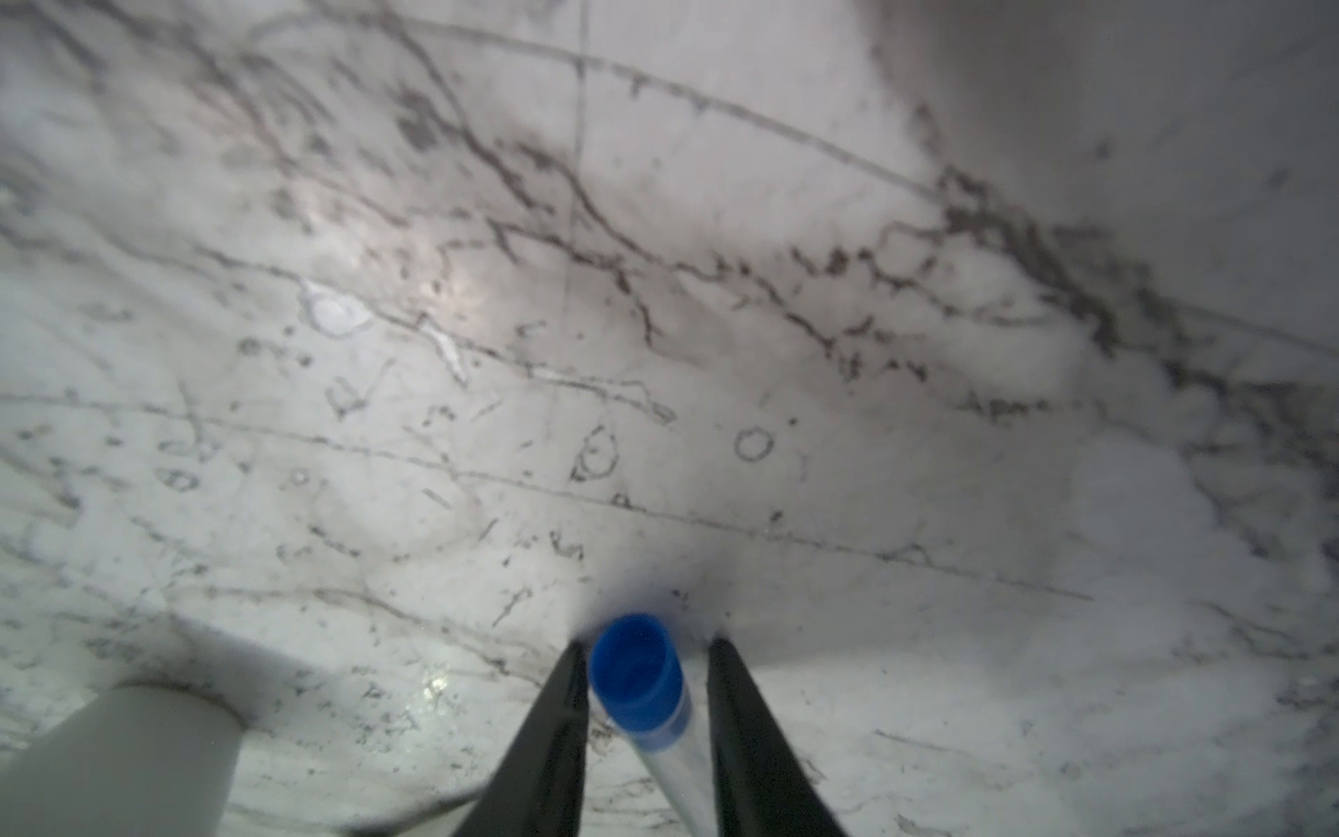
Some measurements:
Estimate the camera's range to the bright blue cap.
8.6 centimeters

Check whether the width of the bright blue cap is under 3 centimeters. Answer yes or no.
yes

